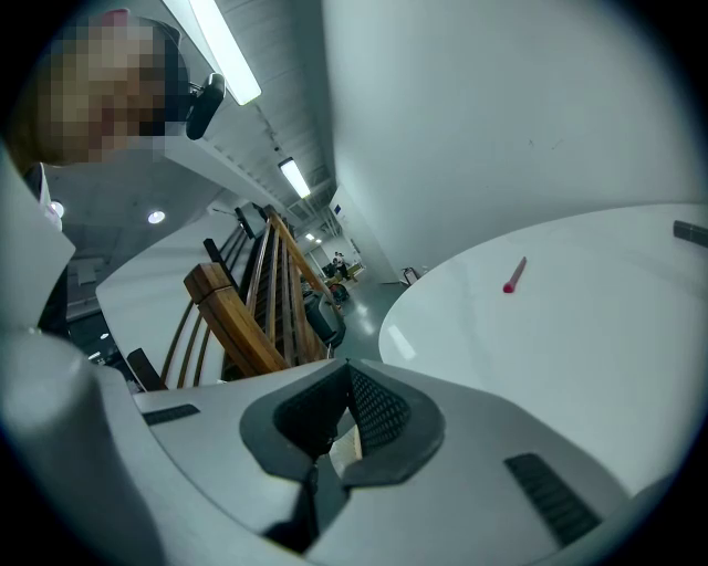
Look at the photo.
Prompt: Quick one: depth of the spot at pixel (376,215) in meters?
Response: 2.011 meters

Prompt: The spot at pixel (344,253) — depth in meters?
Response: 4.901 meters

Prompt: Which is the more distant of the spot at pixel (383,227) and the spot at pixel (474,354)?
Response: The spot at pixel (383,227)

